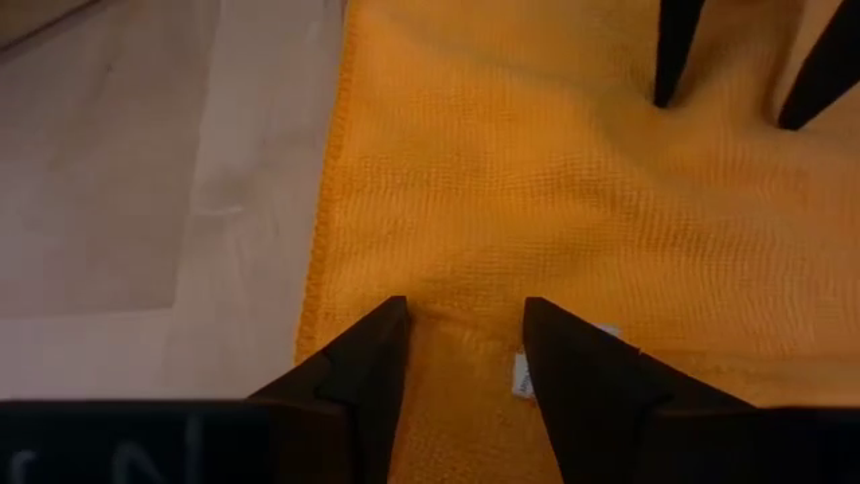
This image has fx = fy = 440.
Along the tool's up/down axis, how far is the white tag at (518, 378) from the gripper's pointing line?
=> down 1.0 cm
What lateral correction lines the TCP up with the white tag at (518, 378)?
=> right 1.0 cm
